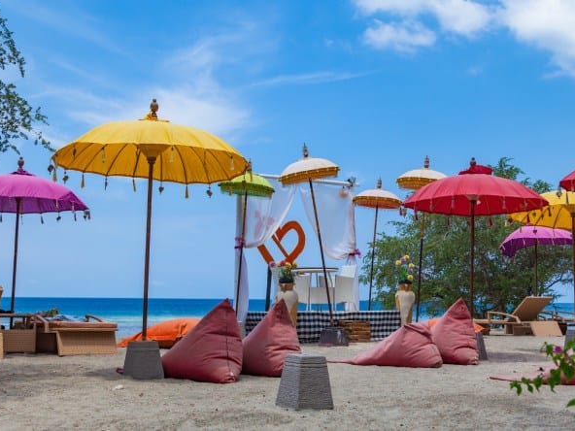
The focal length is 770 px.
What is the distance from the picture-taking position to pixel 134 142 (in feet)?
19.1

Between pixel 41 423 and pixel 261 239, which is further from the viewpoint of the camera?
pixel 261 239

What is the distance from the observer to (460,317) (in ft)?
24.9

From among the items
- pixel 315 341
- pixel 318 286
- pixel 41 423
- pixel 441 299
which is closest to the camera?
pixel 41 423

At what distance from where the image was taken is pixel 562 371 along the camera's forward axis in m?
2.26

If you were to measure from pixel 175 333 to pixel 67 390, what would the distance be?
3.98 metres

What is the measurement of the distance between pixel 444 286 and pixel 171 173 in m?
12.1

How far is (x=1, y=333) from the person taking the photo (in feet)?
25.3

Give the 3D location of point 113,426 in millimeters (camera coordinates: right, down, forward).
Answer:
(-892, 1082, 3990)

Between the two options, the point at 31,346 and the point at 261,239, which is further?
the point at 261,239

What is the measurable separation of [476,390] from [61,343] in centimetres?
445

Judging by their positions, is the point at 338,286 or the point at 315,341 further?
the point at 338,286

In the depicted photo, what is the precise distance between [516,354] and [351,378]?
137 inches

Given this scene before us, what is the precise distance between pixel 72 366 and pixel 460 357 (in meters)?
3.61

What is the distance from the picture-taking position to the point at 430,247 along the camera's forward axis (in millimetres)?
18046

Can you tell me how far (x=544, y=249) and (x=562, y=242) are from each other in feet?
12.4

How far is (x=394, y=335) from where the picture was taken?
289 inches

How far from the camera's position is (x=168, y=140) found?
19.2 feet

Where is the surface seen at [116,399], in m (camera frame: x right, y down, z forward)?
(-1.08, 1.17, 4.94)

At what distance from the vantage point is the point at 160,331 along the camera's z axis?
9432 mm

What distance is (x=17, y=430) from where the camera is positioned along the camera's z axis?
3.91m

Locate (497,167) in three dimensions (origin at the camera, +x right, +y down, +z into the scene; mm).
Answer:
(5126, -1172, 18768)

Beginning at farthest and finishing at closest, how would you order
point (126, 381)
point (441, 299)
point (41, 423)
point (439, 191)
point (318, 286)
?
point (441, 299)
point (318, 286)
point (439, 191)
point (126, 381)
point (41, 423)
